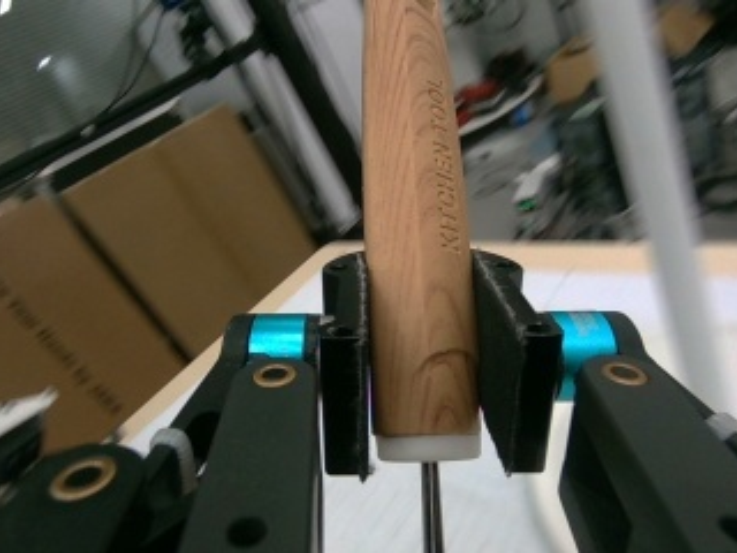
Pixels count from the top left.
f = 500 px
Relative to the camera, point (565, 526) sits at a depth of 27 centimetres.
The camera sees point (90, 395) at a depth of 180 centimetres.
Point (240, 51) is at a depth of 133 centimetres.
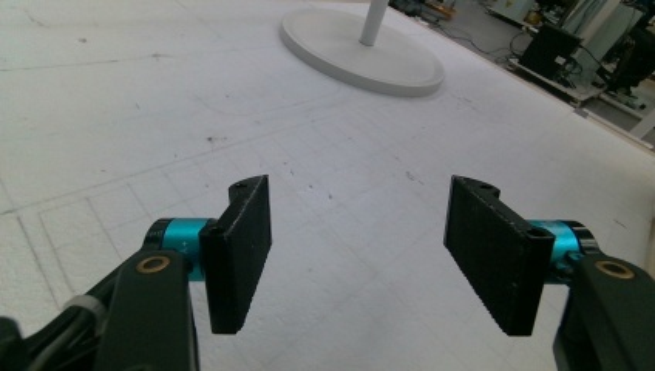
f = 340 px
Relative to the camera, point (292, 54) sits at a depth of 36 centimetres.
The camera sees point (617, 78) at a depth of 295 centimetres.
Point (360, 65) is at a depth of 36 centimetres.
